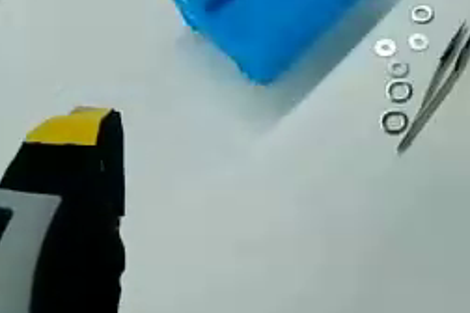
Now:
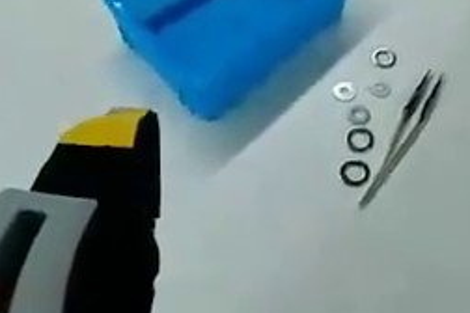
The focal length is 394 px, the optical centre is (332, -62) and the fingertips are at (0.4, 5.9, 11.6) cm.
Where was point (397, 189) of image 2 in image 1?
[434, 136]
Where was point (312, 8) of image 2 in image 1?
out of view
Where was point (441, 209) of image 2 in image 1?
out of view
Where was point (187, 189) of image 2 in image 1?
[243, 147]
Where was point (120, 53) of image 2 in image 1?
[184, 35]
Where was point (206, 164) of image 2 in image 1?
[261, 124]
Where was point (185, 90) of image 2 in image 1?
[243, 59]
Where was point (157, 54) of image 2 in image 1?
[217, 32]
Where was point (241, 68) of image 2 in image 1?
[290, 34]
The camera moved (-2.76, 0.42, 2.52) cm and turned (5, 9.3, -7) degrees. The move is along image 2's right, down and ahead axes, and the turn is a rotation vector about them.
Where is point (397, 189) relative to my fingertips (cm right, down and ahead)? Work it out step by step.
Same point in image 1: (434, 136)
Lens distortion: large, but it has little effect on this depth
Corrected for the turn = (434, 136) rotated by (-5, -9.3, 7) degrees = (344, 183)
Parallax in x = 344 - 397 = -53 px
Pixels from centre = 344 - 332 = 12 px
Depth = (focal length * move right - pixels from centre * move ahead) / parallax = (394 * (-2.76) - 12 * 2.52) / (-53) = (-1087.44 - 30.24) / (-53) = -1117.68 / (-53) = 21.1 cm
Right of the camera ≈ 4.1 cm
Down from the camera ≈ 15.9 cm
From the fingertips = (right, down, depth) - fingertips = (4.1, 15.9, 21.1) - (0.4, 5.9, 11.6) = (3.7, 10.0, 9.5) cm
Is that point where the fingertips would close? no
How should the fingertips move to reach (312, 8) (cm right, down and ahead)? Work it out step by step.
Same point in image 1: out of view, so can't triangulate
Depth by eye ≈ 27.8 cm
Right of the camera = (x - centre x) * depth / focal length = (312 - 332) * 27.8 / 394 = -1.4 cm
Down from the camera = (y - centre y) * depth / focal length = (8 - (-62)) * 27.8 / 394 = 4.9 cm
From the fingertips = (right, down, depth) - fingertips = (-1.4, 4.9, 27.8) - (0.4, 5.9, 11.6) = (-1.8, -1.0, 16.2) cm
Is that point where the fingertips would close? no
